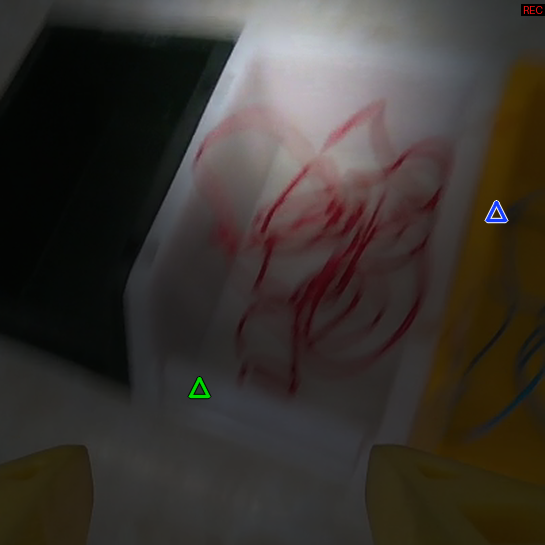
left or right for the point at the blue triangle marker Right.
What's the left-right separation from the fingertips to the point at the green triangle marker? 0.012 m to the left.
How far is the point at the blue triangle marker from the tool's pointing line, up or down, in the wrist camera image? 0.008 m up.
